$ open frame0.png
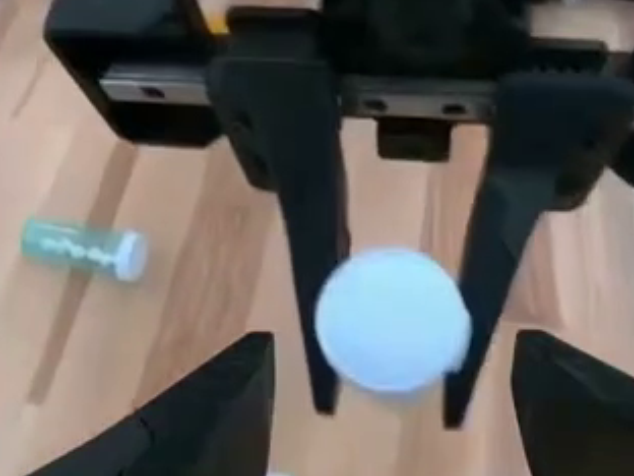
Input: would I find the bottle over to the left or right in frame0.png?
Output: Left.
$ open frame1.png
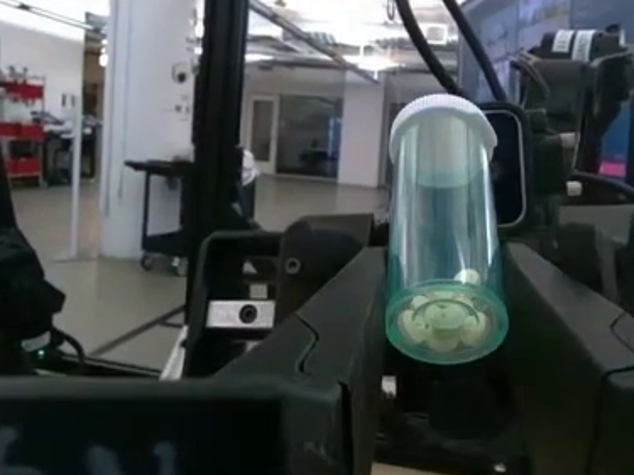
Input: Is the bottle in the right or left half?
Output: Right.
